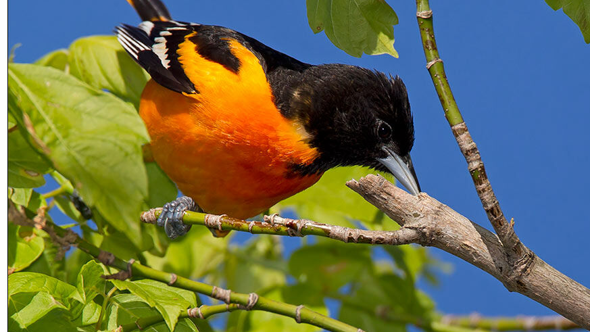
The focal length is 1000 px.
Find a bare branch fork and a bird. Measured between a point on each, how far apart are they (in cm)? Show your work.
Bare branch fork: at (474, 251), depth ≈ 35.6 cm
Bird: at (253, 111), depth ≈ 43.1 cm
Difference across the image ≈ 9.8 cm
Depth difference = 43.1 - 35.6 = 7.5 cm
Distance = sqrt(difference across the image^2 + depth difference^2) = sqrt(9.8^2 + 7.5^2) = 12.3 cm
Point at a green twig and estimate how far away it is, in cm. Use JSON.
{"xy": [220, 293], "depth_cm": 37.3}
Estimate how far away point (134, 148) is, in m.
0.305
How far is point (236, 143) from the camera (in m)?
0.426
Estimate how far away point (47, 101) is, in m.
0.312
